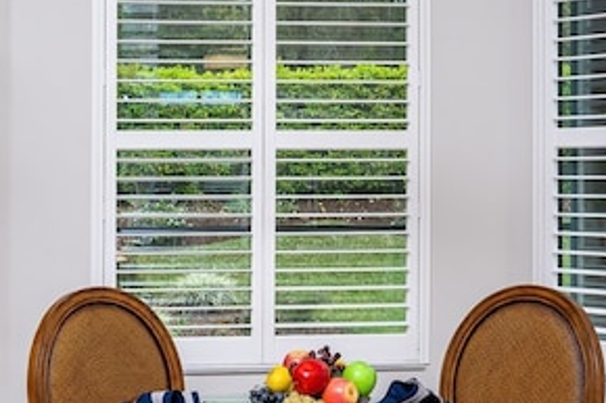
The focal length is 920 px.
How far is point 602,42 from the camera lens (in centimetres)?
369

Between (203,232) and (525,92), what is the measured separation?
1.45 metres

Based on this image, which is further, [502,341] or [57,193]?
[57,193]

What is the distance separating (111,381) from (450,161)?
1816mm

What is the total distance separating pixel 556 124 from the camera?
376cm

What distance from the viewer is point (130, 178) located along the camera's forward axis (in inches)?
147

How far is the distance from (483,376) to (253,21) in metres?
1.77

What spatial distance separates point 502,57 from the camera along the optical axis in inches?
154

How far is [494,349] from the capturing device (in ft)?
9.06

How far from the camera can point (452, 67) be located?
389cm

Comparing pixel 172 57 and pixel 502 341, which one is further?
pixel 172 57

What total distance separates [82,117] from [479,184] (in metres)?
1.66

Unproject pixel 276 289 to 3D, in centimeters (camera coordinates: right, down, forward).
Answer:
(-11, 36, 381)

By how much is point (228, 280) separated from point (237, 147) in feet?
1.81

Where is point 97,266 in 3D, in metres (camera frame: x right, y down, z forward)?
(-0.83, 0.26, 3.69)

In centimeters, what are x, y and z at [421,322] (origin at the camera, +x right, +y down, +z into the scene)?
(49, 51, 388)

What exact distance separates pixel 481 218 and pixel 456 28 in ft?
2.64

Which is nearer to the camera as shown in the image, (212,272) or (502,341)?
(502,341)

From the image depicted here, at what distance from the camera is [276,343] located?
12.5 feet

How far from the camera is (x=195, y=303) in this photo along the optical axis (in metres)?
3.77

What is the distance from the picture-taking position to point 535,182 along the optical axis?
3799 mm
